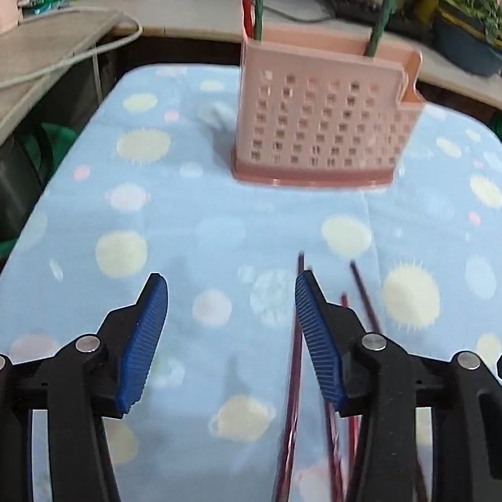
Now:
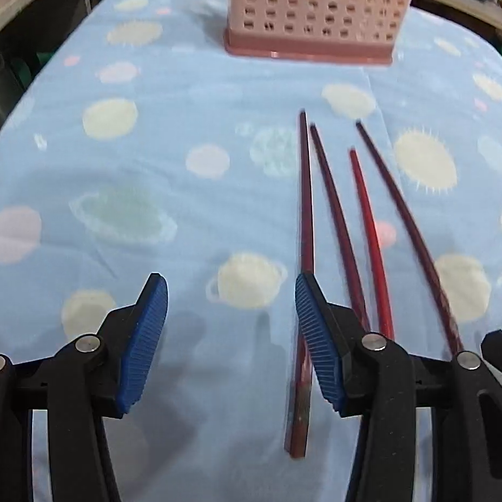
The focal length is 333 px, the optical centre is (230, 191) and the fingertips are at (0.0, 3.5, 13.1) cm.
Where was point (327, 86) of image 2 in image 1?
[326, 221]
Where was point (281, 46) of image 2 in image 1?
[286, 175]
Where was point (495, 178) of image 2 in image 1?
[478, 304]
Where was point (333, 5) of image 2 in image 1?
[339, 137]
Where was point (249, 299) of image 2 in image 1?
[242, 434]
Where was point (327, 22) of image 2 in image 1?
[332, 153]
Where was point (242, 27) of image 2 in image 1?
[249, 157]
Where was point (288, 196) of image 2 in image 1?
[282, 344]
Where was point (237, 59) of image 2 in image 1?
[242, 187]
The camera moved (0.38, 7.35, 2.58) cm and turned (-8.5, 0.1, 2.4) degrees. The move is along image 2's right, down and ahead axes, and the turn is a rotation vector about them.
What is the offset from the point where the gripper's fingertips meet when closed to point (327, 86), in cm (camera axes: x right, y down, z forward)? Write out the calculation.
Match in image 1: (326, 221)
Lens distortion: too large to triangulate
Depth by eye ≈ 28.3 cm
Right of the camera ≈ 8.8 cm
Down from the camera ≈ -9.5 cm
Offset = (right, down, depth) - fingertips = (8.8, -9.5, 28.3) - (0.0, 3.5, 13.1) = (8.8, -13.0, 15.2) cm
Is that point where the fingertips would close? no
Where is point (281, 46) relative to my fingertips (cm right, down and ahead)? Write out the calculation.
Match in image 1: (286, 175)
Lens distortion: too large to triangulate
Depth by eye ≈ 29.8 cm
Right of the camera ≈ 5.0 cm
Down from the camera ≈ -14.1 cm
Offset = (right, down, depth) - fingertips = (5.0, -14.1, 29.8) - (0.0, 3.5, 13.1) = (5.0, -17.6, 16.7) cm
Is that point where the fingertips would close? no
